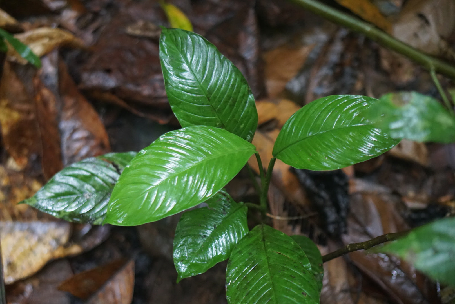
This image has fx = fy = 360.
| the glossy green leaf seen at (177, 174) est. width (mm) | 66 |
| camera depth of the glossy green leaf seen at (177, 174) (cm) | 30.7 |
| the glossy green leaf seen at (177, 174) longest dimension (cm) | 14.0 |
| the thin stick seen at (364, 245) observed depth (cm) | 33.7 |
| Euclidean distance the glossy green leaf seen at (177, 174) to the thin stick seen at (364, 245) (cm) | 18.8 |
